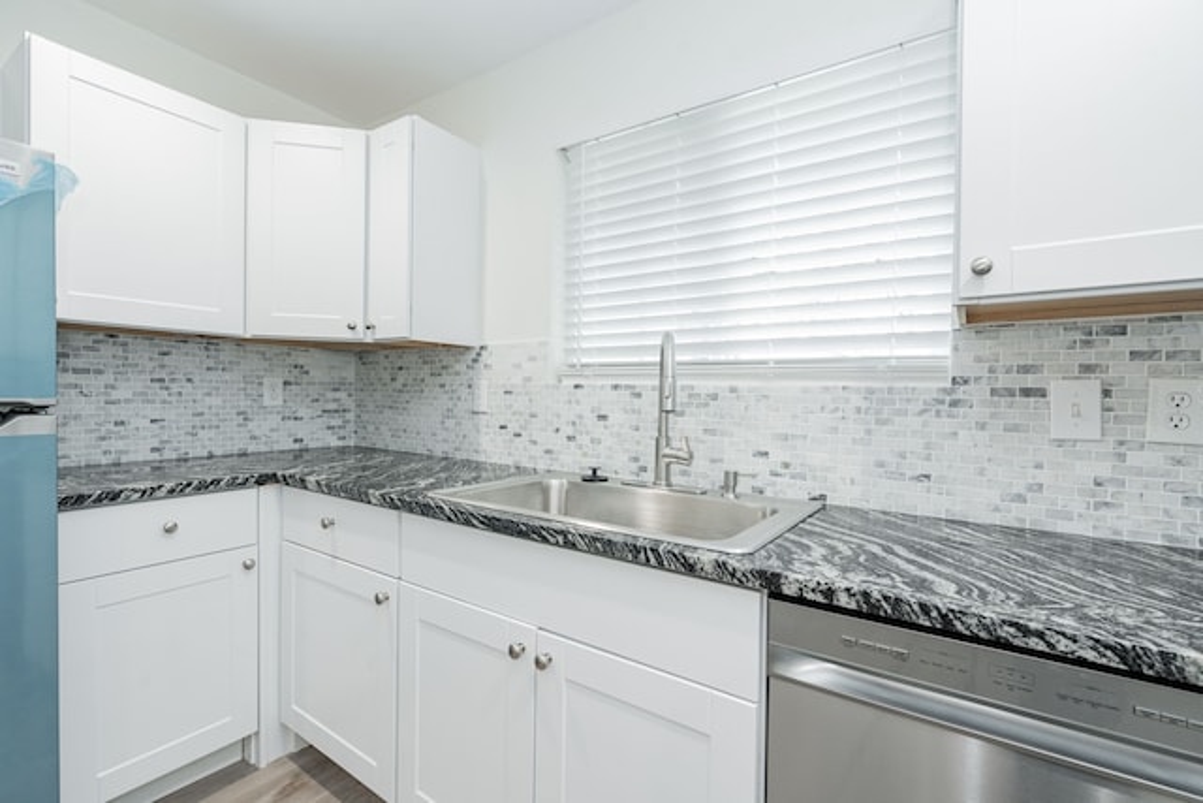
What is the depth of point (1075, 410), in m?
1.157
